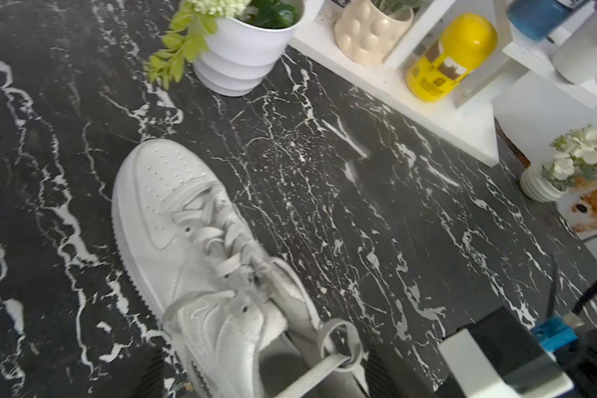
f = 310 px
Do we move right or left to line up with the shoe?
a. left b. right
a.
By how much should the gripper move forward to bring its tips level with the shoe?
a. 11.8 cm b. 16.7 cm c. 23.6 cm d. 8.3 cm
d.
